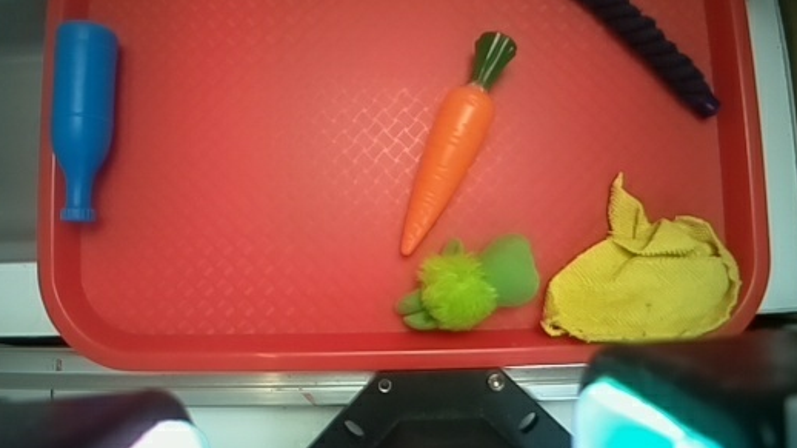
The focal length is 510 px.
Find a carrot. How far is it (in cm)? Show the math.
Pixel: (451, 151)
Edge pixels: (404, 256), (502, 33)
Span in pixels = √((502 - 404)² + (256 - 33)²) = 244 px
True span ≈ 13.1 cm
Depth = focal length · true span / span in pixels = 510 · 13.1 / 244 = 27.4 cm
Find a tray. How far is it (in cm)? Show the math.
Pixel: (237, 342)
Edge pixels: (42, 117), (756, 117)
Span in pixels = 756 - 42 = 714 px
True span ≈ 40.6 cm
Depth = focal length · true span / span in pixels = 510 · 40.6 / 714 = 29.0 cm
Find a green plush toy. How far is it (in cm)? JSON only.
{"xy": [466, 288], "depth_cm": 25.7}
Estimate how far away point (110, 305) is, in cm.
28.3
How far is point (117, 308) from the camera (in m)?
0.283
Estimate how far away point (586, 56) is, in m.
0.296
